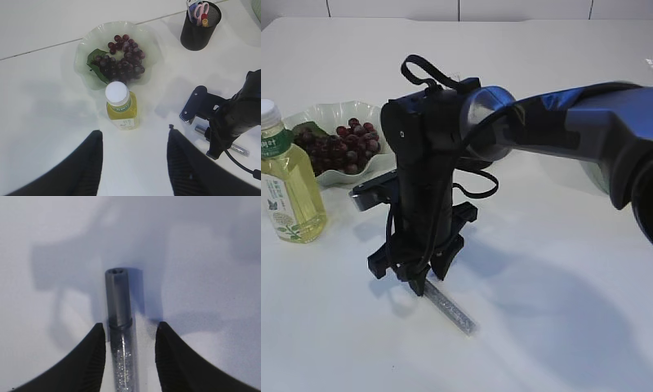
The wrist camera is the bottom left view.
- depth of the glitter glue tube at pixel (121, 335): 4 inches
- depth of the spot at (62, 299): 5 inches
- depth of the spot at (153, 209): 4 inches
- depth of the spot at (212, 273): 4 inches
